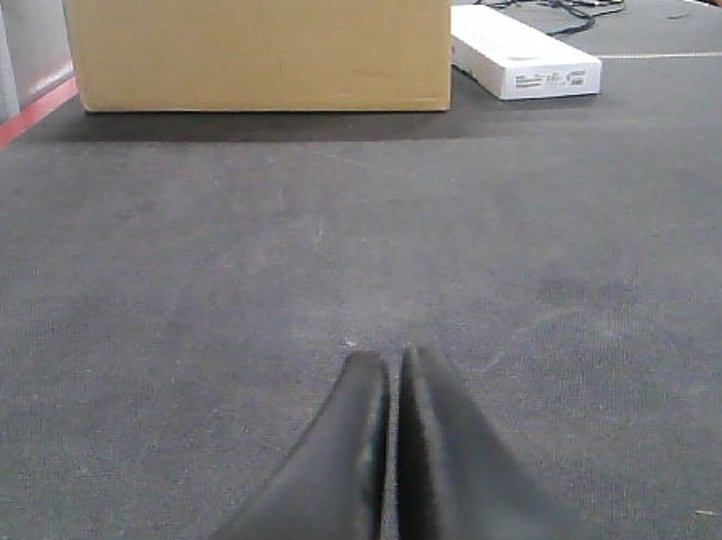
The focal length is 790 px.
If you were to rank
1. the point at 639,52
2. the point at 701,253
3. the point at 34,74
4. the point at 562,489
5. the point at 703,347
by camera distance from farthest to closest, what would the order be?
1. the point at 639,52
2. the point at 34,74
3. the point at 701,253
4. the point at 703,347
5. the point at 562,489

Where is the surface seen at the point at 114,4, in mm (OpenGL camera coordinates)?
(-281, 306, -909)

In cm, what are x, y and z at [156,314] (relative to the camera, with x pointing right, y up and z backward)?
(-13.0, -2.8, -51.9)

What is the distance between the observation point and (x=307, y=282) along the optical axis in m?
0.55

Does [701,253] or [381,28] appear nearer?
[701,253]

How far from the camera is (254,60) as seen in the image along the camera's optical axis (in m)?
0.94

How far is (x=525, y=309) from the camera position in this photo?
511 mm

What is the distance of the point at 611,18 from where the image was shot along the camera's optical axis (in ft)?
5.43

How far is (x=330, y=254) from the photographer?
23.44 inches

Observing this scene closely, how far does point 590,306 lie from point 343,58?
1.741 ft

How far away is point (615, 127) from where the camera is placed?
886 millimetres

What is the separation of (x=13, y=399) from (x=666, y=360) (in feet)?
1.17

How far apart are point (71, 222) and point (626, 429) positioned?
0.47 metres

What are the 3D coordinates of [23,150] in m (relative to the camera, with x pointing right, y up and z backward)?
(-0.355, 0.127, -0.854)

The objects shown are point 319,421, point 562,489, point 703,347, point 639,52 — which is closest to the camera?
point 319,421

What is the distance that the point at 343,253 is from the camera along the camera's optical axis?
0.59 meters

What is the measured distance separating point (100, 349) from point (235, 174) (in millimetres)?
316

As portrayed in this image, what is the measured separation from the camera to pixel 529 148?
0.82 m

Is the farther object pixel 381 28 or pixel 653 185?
pixel 381 28

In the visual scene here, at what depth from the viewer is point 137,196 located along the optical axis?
716 millimetres

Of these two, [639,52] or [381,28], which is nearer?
[381,28]

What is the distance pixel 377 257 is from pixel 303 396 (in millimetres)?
177

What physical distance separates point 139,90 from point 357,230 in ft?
1.50
